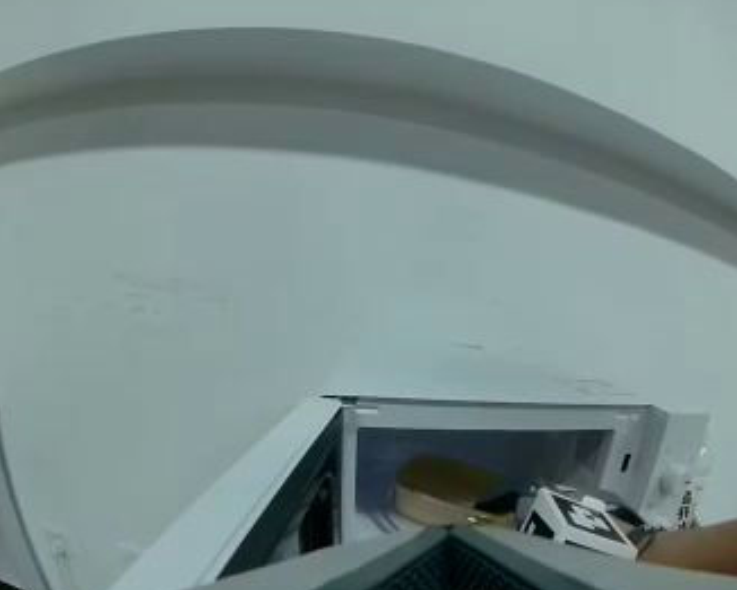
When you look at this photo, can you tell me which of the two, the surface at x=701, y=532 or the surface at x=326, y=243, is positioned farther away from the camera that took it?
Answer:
surface at x=326, y=243
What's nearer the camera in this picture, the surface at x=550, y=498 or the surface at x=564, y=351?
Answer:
surface at x=550, y=498
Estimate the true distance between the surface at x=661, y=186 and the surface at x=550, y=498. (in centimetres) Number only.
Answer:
91.1
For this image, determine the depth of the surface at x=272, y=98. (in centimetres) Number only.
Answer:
69.4
